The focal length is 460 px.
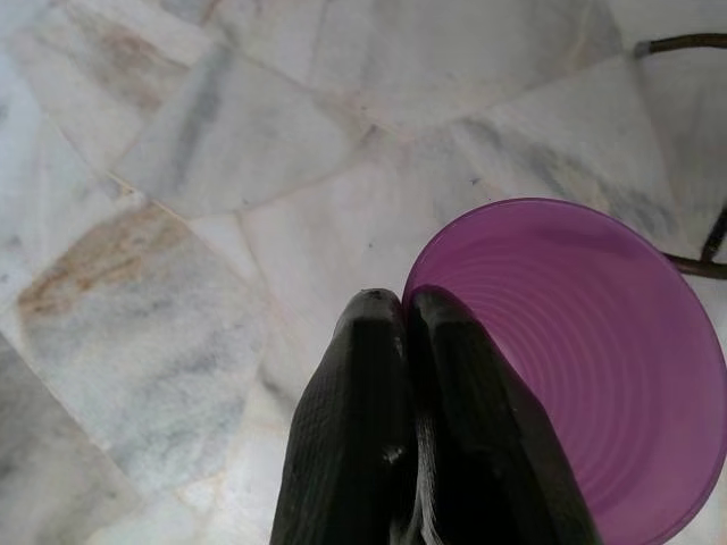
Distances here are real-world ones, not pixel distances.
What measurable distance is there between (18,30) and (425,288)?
1133mm

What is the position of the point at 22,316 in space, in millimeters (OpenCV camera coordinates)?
(-555, 73, 736)

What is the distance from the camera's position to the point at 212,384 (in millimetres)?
705

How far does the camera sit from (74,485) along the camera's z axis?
67.4 cm

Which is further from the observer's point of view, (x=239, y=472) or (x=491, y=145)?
(x=491, y=145)

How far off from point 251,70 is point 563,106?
58.2 cm

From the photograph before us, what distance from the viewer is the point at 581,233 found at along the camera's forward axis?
0.385ft

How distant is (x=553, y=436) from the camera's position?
0.061 m

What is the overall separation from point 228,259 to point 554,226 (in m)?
0.699

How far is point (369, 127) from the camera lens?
83.1 centimetres

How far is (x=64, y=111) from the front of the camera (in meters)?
0.840

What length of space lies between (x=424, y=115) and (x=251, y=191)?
0.339m

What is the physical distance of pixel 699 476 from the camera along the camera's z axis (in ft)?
0.302

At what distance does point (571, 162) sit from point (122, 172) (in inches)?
31.49

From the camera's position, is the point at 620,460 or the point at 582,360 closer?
the point at 620,460

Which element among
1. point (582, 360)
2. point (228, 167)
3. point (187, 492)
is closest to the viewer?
point (582, 360)

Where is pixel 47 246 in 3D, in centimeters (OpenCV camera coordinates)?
(-53.8, -4.0, 77.0)

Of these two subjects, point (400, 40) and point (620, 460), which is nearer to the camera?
point (620, 460)

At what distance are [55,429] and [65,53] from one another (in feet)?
2.231

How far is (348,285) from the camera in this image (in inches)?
29.61

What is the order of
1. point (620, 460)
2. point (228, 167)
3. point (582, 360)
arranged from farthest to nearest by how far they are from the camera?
point (228, 167) > point (582, 360) > point (620, 460)

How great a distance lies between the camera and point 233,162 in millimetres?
813

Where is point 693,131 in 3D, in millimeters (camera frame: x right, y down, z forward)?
(600, -257, 846)
